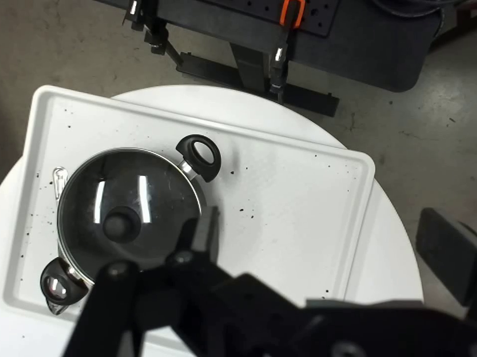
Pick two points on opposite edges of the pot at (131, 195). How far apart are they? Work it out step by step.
Real size: about 32.0 cm
Edges: (58, 240), (220, 162)
Apparent size = sqrt((220 - 58)^2 + (240 - 162)^2) = 180 px
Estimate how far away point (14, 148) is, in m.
1.708
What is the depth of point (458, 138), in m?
1.548
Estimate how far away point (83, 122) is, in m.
0.734
